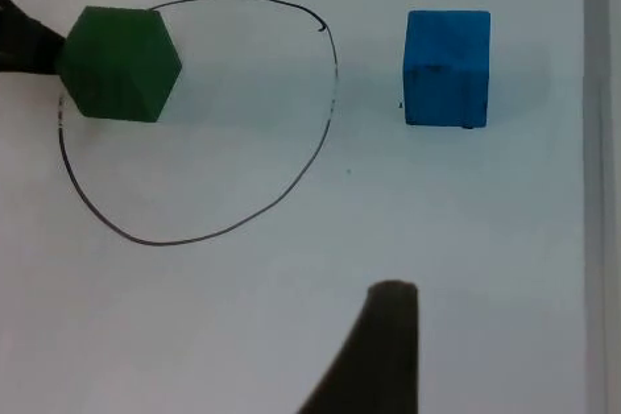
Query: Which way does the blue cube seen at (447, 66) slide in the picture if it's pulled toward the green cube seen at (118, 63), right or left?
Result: left
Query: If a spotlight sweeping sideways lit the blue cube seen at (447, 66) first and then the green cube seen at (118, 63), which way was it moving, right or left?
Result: left
